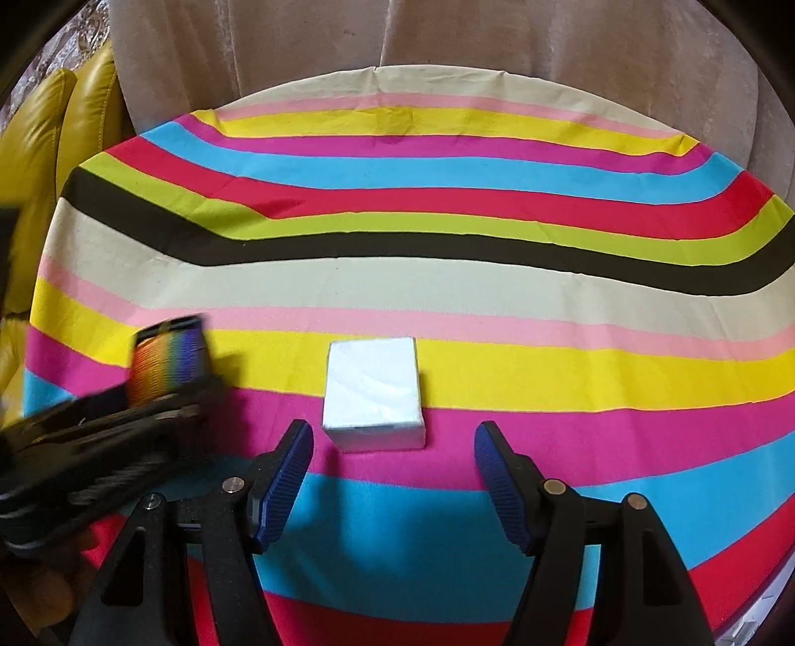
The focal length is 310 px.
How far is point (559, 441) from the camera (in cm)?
13.5
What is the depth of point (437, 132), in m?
0.345
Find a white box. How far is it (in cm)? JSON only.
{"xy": [372, 392], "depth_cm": 12.4}
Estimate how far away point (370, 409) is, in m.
0.120
